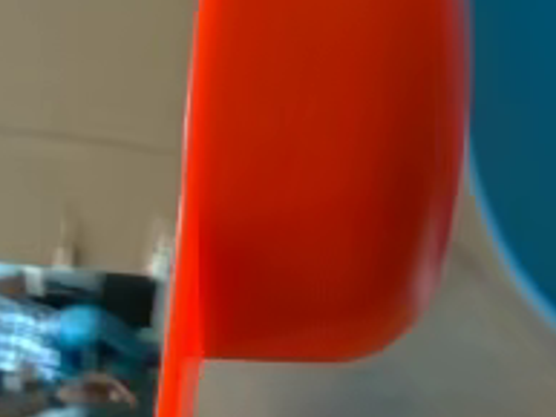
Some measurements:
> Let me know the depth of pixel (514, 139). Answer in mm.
In camera coordinates, pixel (514, 139) has a depth of 233 millimeters.
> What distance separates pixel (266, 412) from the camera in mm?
By my estimate, pixel (266, 412) is 661 millimeters from the camera.
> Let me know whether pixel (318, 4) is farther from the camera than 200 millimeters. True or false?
false
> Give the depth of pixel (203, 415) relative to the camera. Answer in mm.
Pixel (203, 415) sits 815 millimeters from the camera.
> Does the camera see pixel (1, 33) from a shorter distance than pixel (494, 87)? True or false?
false
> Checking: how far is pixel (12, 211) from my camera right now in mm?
The z-distance from the camera to pixel (12, 211) is 981 millimeters.
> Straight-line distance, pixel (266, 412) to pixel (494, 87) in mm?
The distance separating pixel (266, 412) and pixel (494, 87) is roughly 462 millimeters.
